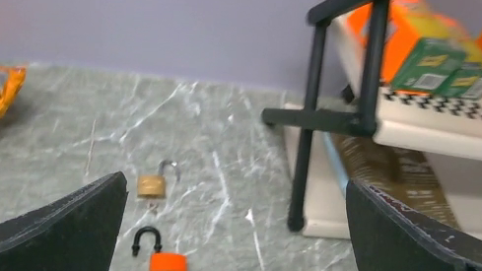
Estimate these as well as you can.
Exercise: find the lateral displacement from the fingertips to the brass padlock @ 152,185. 13.2 centimeters to the left
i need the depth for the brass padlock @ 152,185 about 53.0 centimeters
